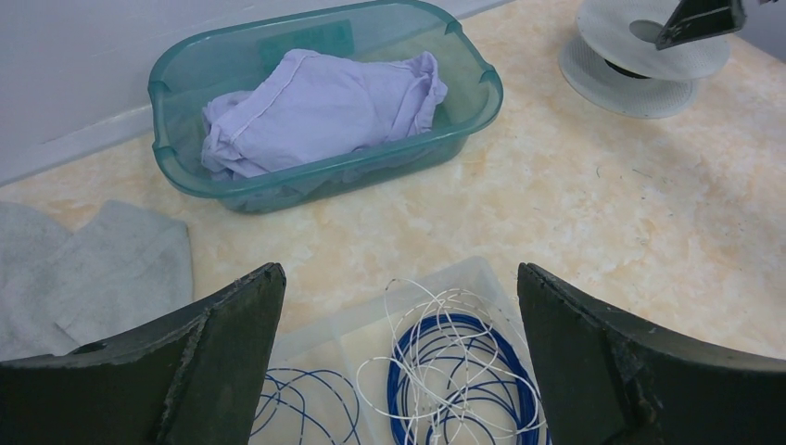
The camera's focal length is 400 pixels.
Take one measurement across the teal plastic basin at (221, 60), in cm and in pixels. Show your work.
Actual size ≈ 36.3 cm
Edges: (155, 138), (494, 70)
Size in pixels = sqrt((494 - 155)^2 + (138 - 70)^2) = 346 px
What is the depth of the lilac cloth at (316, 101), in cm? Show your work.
Actual size ≈ 25.0 cm
Edges: (210, 129), (436, 71)
Size in pixels = sqrt((436 - 210)^2 + (129 - 71)^2) = 233 px
Distance = focal length * actual size / size in pixels = 400 * 25.0 / 233 = 42.9 cm
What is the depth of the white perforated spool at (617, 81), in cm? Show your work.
Actual size ≈ 18.8 cm
Edges: (558, 60), (686, 107)
Size in pixels = sqrt((686 - 558)^2 + (107 - 60)^2) = 136 px
Distance = focal length * actual size / size in pixels = 400 * 18.8 / 136 = 55.3 cm
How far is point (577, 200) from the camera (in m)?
0.465
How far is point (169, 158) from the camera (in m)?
0.373
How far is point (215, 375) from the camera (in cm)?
9.6
